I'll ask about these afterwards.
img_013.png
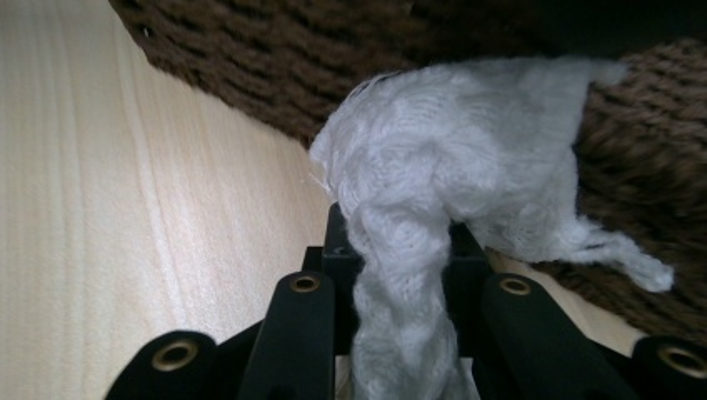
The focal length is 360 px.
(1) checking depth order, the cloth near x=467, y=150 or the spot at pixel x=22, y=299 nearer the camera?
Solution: The cloth near x=467, y=150
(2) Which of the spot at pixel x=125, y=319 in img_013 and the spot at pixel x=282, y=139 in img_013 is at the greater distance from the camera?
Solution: The spot at pixel x=282, y=139 in img_013
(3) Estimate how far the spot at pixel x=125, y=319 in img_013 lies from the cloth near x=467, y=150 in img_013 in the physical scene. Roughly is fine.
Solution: Around 11 cm
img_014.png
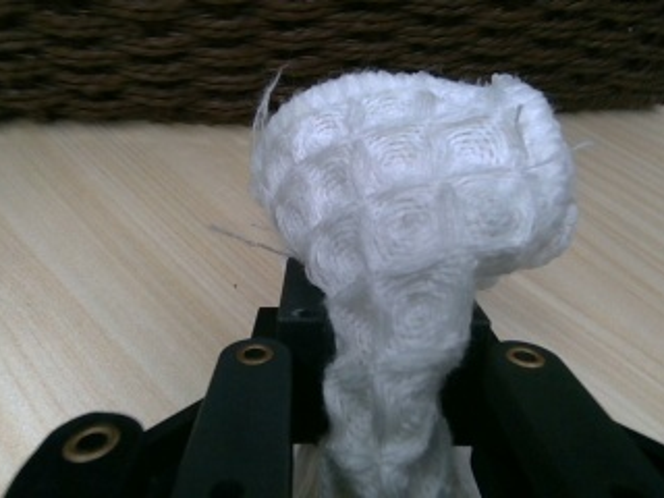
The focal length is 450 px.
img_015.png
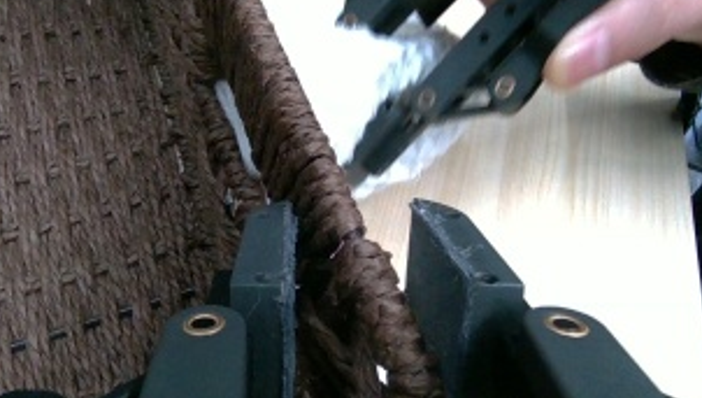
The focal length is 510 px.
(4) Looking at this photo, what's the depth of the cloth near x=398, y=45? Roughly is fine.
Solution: Around 17 cm
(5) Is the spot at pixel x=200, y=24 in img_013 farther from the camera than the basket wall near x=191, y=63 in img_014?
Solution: No
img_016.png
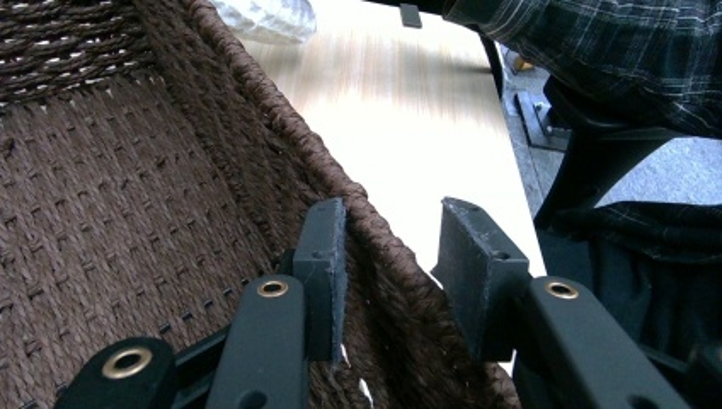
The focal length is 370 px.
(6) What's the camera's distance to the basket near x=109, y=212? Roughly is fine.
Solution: Around 22 cm
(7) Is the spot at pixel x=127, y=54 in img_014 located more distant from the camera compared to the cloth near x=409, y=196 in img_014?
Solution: Yes
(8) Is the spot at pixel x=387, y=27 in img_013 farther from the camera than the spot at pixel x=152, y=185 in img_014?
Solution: No
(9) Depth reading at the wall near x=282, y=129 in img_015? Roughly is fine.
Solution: Around 11 cm
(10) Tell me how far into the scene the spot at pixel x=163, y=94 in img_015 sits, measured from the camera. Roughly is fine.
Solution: Around 23 cm
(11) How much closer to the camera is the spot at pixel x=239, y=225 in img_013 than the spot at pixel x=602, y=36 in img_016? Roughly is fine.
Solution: 16 cm
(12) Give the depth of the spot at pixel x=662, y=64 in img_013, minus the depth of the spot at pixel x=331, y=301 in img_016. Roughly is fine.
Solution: 10 cm
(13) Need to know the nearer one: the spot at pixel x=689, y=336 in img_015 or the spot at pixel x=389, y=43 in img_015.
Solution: The spot at pixel x=389, y=43 in img_015
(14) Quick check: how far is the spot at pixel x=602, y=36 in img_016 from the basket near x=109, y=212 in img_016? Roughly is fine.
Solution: Around 37 cm
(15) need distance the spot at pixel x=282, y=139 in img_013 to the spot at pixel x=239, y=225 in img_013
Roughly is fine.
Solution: Around 4 cm
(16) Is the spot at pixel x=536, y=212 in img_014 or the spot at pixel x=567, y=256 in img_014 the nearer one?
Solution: The spot at pixel x=536, y=212 in img_014
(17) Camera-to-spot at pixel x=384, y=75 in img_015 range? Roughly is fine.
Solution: Around 16 cm
